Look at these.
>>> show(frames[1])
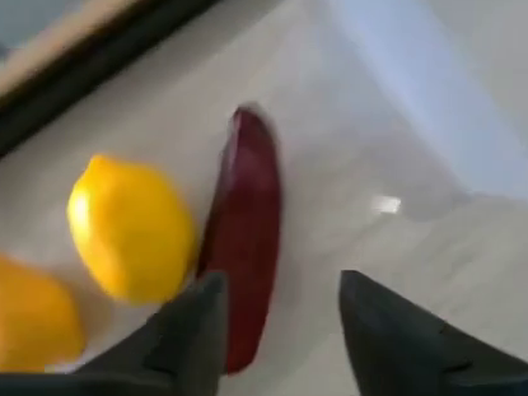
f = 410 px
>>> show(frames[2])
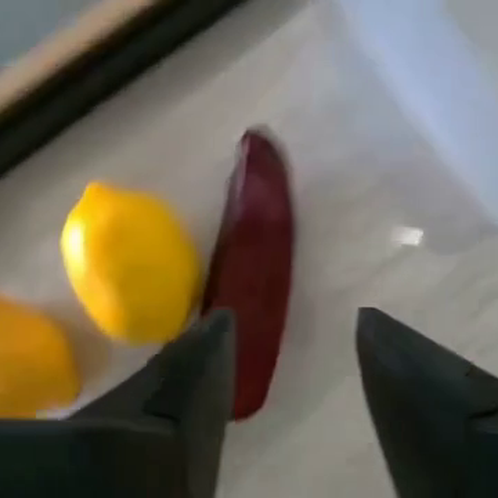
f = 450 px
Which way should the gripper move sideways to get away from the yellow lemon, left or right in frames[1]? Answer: right
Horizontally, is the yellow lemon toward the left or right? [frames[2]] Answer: left
